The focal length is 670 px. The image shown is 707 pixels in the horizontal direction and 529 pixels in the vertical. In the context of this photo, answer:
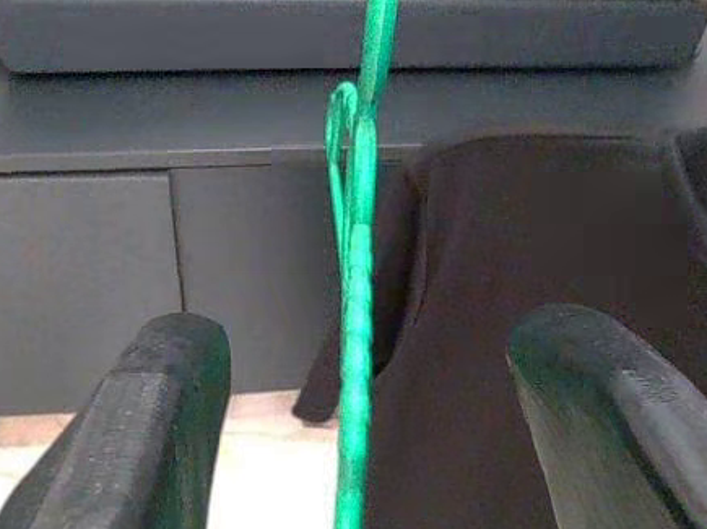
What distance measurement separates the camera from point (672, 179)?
0.839ft

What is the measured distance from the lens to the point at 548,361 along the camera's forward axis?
89mm

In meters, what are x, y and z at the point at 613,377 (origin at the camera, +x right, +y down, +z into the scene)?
(0.029, 0.013, 0.075)

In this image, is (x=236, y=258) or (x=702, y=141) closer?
(x=702, y=141)

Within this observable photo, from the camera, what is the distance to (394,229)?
1.218 ft

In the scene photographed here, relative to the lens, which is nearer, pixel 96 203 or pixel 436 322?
pixel 436 322

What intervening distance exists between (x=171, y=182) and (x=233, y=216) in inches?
2.67

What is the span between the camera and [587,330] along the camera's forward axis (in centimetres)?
8.9

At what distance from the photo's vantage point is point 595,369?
7.8cm

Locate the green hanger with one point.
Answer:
[356, 335]

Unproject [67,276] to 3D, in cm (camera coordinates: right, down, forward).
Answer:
(-28.7, 1.2, 65.1)

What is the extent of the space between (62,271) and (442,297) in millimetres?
441

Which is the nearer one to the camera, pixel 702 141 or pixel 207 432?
pixel 207 432

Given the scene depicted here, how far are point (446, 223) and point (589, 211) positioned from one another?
0.265 feet

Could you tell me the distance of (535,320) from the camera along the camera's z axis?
0.10 metres

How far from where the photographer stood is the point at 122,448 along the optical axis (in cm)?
6.2

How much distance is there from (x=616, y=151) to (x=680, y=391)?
21.5 centimetres

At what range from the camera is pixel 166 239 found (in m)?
0.64
